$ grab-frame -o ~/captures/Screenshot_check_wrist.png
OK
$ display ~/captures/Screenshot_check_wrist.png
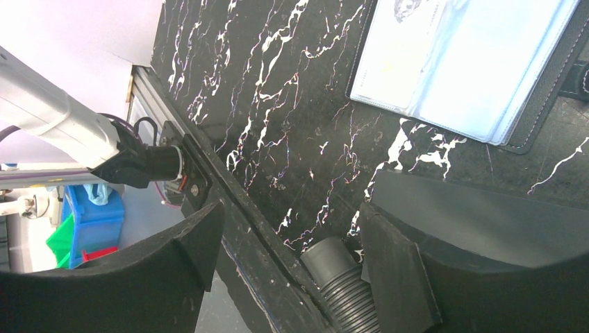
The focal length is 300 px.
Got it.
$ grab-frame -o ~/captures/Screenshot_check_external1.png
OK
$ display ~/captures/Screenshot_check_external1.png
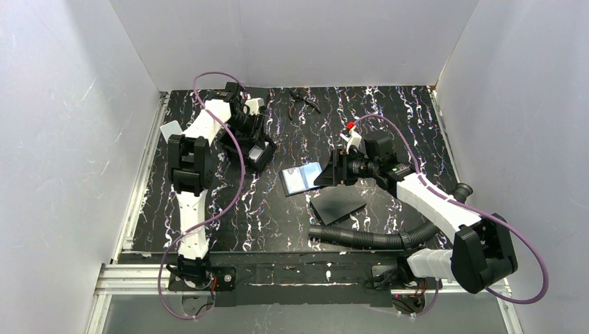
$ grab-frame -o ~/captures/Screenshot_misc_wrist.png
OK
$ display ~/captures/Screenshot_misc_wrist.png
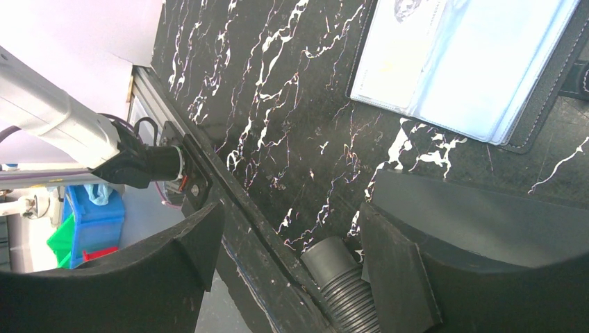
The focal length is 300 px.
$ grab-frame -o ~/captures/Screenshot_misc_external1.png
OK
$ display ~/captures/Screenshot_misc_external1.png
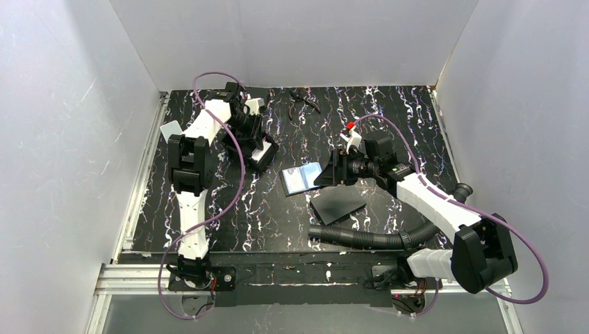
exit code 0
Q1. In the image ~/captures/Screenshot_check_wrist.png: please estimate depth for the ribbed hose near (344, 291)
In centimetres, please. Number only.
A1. 26.5

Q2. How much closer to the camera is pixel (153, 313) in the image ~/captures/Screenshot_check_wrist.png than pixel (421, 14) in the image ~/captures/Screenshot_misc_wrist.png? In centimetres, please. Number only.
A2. 15.9

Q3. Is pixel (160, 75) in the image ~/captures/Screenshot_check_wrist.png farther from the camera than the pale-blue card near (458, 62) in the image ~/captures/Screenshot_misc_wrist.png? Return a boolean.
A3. true

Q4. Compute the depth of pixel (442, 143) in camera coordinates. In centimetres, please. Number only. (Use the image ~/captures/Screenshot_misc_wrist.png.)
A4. 23.7

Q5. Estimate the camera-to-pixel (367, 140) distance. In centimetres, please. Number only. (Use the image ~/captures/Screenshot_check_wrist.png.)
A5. 28.5

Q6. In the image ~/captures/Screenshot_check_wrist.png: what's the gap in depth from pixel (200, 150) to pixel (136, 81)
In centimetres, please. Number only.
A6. 20.8

